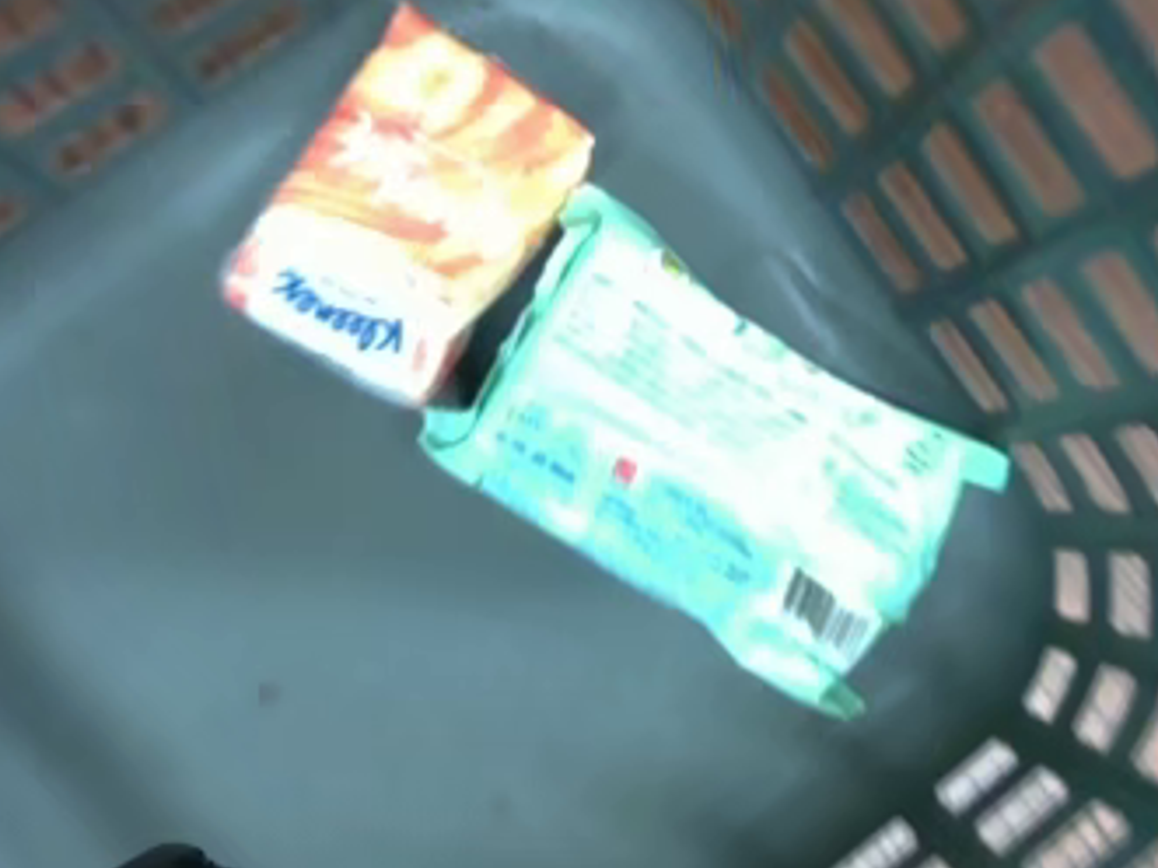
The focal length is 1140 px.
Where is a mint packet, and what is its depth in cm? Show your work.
Pixel: (757, 491)
Endpoints: (517, 326), (918, 589)
Apparent size = √((918 - 517)² + (589 - 326)²) = 480 px
Physical size ≈ 11.4 cm
Distance = focal length × physical size / apparent size = 1140 × 11.4 / 480 = 27.1 cm
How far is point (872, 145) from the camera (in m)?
0.238
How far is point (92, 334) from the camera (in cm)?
26.2
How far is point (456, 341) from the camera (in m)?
0.252
